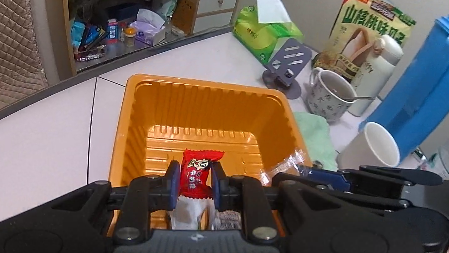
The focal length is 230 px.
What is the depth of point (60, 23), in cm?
67.8
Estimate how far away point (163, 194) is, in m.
0.099
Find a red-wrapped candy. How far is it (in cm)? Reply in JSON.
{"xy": [196, 162], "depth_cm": 15.2}
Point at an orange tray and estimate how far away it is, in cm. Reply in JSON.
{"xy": [167, 116], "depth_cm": 30.9}
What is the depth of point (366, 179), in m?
0.146
